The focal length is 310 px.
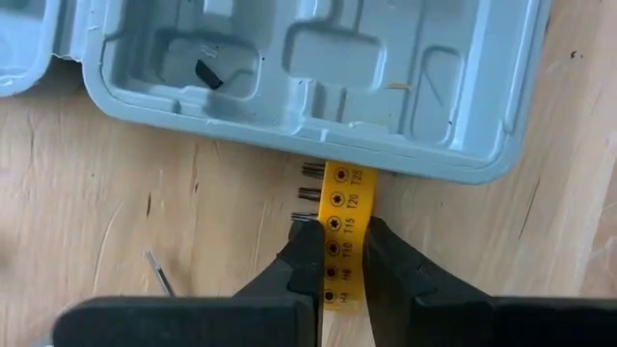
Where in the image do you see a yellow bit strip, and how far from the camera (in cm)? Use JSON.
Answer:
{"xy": [343, 240], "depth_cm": 9.8}

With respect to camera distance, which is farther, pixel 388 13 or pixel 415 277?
pixel 388 13

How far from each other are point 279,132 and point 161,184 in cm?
4.9

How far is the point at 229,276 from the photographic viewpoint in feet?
0.355

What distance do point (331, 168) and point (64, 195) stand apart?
0.091 meters

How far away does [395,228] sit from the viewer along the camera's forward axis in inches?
4.25

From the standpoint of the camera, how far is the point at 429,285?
6.1 cm

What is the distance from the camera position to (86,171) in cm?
10.5

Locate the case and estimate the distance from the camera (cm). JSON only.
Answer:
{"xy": [318, 78], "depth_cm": 9.8}

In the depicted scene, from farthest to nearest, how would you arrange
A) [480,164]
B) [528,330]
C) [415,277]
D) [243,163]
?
[243,163] > [480,164] > [415,277] > [528,330]

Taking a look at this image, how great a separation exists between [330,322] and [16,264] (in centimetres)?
11.0

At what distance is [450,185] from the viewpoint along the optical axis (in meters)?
0.107

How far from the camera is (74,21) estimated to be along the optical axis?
8.1cm

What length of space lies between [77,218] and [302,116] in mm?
85

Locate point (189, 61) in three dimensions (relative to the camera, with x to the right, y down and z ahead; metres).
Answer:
(-0.038, -0.036, 0.097)

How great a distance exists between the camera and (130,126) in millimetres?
104

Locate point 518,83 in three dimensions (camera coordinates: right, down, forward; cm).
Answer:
(5.7, -2.6, 8.5)

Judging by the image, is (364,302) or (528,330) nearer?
(528,330)

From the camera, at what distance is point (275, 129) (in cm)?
8.8
